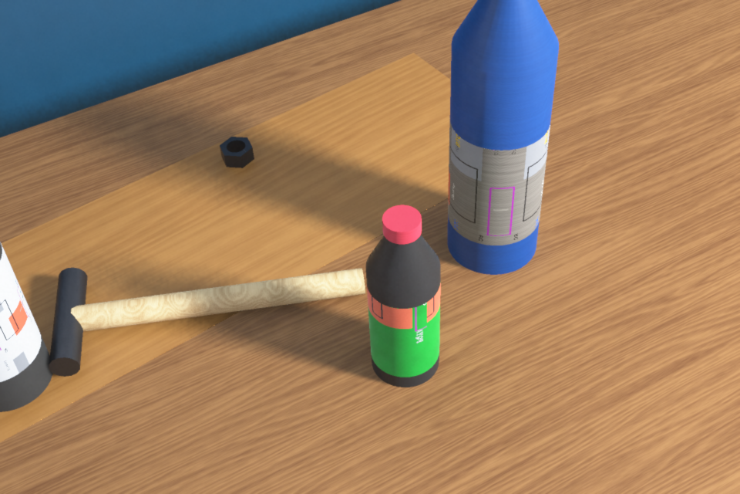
Identify the one closer to the camera: the nut near (237, 152) or the bottle near (404, 301). -> The bottle
How far from the bottle near (404, 301) is the point at (69, 313)? -> 0.325 metres
The point at (644, 354) is how far from the camera? -> 0.872 metres
The nut near (237, 152) from the point at (45, 360), distance? -> 0.316 metres
camera to the hammer near (177, 306) distance pls -> 0.905 metres
Between the point at (449, 306) and the point at (439, 143), how much farther out is the latter? -> 0.166 metres
